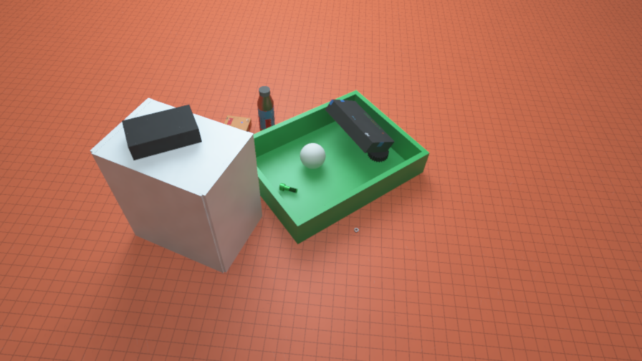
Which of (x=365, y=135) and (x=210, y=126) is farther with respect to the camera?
(x=365, y=135)

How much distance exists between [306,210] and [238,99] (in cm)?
46.3

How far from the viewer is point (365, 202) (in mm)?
1047

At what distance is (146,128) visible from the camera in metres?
0.765

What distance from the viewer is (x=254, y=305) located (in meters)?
0.881

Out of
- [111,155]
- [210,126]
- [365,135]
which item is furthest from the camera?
[365,135]

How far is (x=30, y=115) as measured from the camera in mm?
1217

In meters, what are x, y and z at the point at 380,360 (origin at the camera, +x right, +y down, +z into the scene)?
(0.114, 0.347, 0.820)

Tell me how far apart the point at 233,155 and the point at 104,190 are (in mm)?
473

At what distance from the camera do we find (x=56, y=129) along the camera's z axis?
1.186 m

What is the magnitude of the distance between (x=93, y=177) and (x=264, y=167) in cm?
42.9

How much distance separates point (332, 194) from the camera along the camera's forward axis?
1.073 meters

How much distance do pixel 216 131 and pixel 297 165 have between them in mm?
347

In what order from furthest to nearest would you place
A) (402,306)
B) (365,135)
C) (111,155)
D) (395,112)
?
(395,112), (365,135), (402,306), (111,155)

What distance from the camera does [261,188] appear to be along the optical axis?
1.023m

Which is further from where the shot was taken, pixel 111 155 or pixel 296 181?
pixel 296 181

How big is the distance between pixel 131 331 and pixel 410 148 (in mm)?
769

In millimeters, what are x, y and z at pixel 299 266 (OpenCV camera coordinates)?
(-48, 191, 942)

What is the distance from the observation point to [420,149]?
1.087m

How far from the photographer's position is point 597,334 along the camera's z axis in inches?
34.29

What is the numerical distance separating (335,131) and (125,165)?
0.617 m

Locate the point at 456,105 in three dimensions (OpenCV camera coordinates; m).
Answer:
(0.419, -0.232, 1.321)
